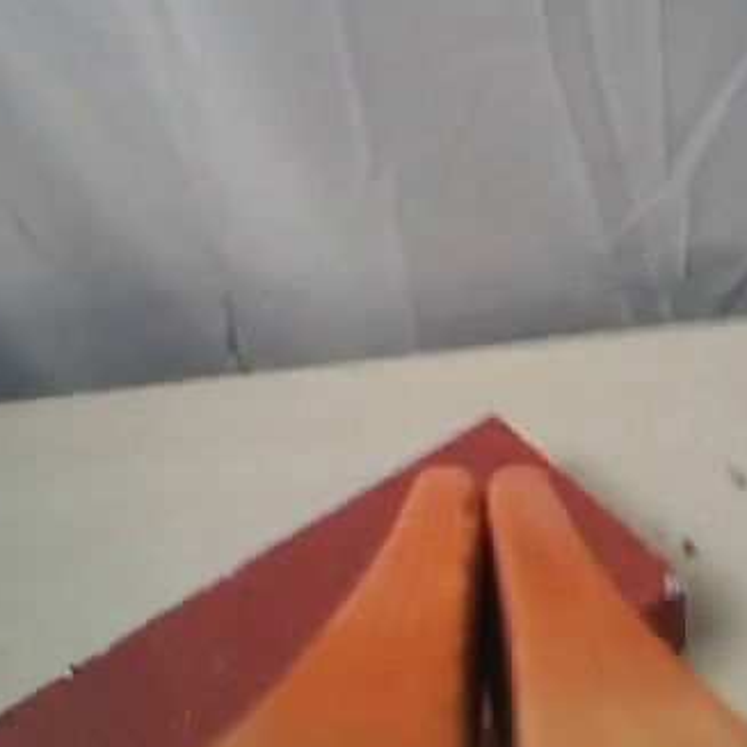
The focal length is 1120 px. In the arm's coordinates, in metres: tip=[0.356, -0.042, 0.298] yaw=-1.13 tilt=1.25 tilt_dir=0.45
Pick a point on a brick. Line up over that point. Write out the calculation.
Brick: pixel (204, 686)
Where the gripper would land: below the image
Gap right in the image ≈ -0.105 m
Gap up in the image ≈ 0.147 m
Image right, in the arm's axes = (cos(yaw), sin(yaw)) = (cos(-1.13), sin(-1.13)) = (0.427, -0.904)
Image up, in the arm's axes = (-sin(yaw), cos(yaw)) = (0.904, 0.427)
Move = gap right × image right + gap up × image up = -0.105 × (0.427, -0.904) + 0.147 × (0.904, 0.427) = (0.088, 0.158) m
Goal = tip + move = (0.356, -0.042) + (0.088, 0.158) = (0.444, 0.116) m
Length of the move = √(0.088² + 0.158²) = 0.181 m
Lined up before moving (within 0.02 m)? 0.181 ≥ 0.02, so no
